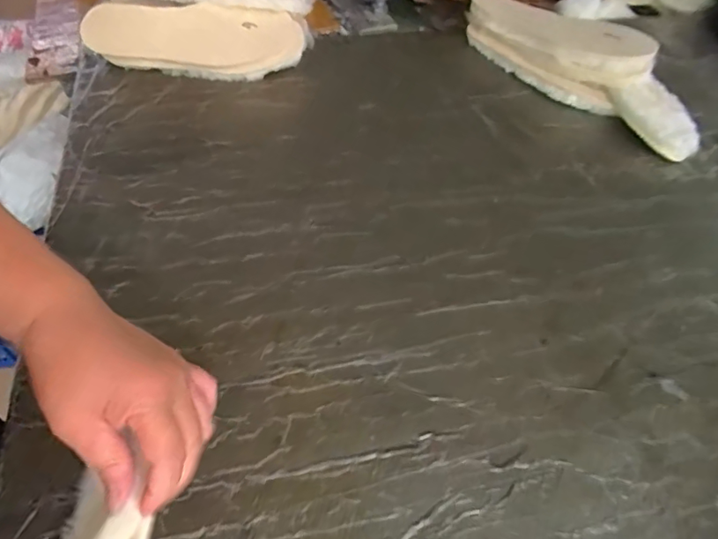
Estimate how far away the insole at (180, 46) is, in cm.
70.0
